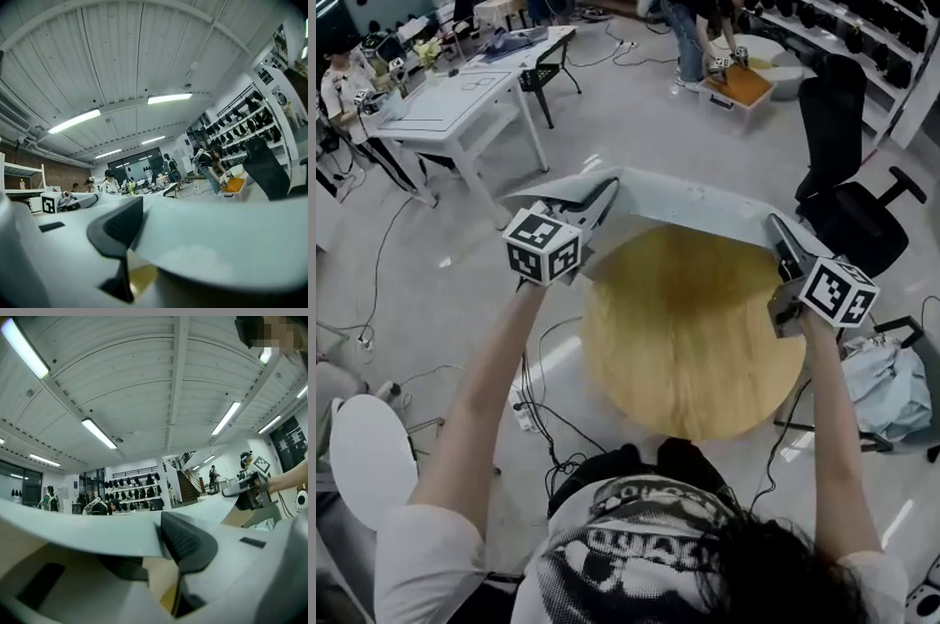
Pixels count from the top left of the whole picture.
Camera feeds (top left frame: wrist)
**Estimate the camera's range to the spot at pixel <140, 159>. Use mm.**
Around 4477 mm.

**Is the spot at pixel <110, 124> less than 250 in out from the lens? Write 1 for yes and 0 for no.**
1

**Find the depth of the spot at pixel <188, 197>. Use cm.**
Around 261.4 cm.

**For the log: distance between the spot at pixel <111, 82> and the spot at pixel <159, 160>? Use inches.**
Around 148.6 in.

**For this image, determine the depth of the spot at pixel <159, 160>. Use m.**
Around 4.530 m.

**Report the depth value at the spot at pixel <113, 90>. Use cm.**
Around 151.0 cm.

